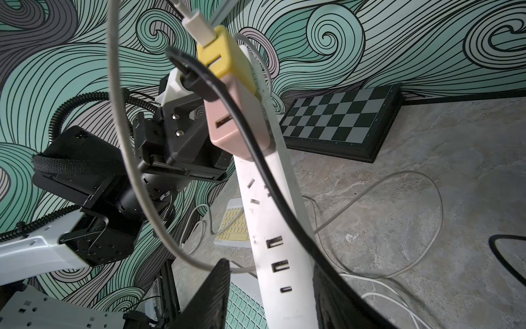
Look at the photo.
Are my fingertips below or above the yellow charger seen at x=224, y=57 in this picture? below
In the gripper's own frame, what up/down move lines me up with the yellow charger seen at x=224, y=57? up by 0.091 meters
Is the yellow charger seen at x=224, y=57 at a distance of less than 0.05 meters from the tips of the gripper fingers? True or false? false
